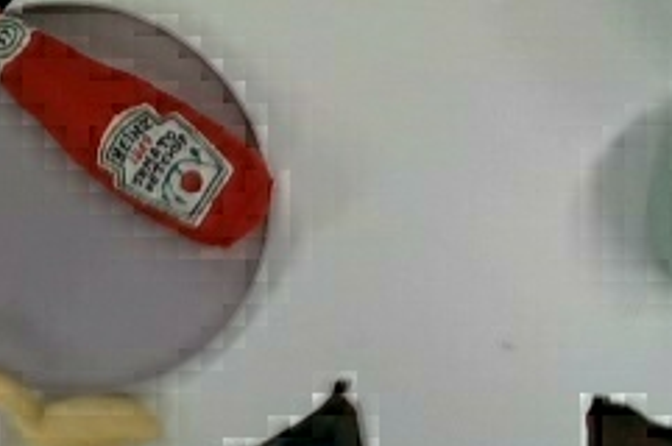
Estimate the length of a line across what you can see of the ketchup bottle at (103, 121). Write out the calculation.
Actual size ≈ 6.0 cm
Endpoints: (78, 161), (132, 77)
Size in the image = √((132 - 78)² + (161 - 77)²) = 100 px
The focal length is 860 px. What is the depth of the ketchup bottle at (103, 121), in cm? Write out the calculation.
Distance = focal length · actual size / size in the image = 860 · 6.0 / 100 = 51.6 cm
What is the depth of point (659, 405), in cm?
57.4
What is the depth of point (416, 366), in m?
0.57
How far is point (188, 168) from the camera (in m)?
0.50
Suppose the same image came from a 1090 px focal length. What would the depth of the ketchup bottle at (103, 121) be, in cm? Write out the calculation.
Distance = focal length · actual size / size in the image = 1090 · 6.0 / 100 = 65.4 cm
